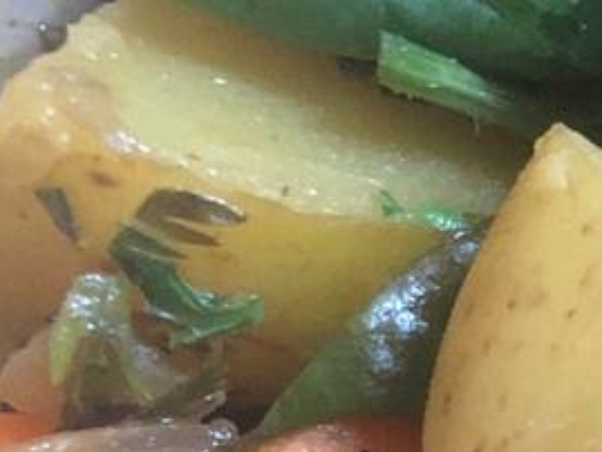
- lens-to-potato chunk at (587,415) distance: 7 inches.
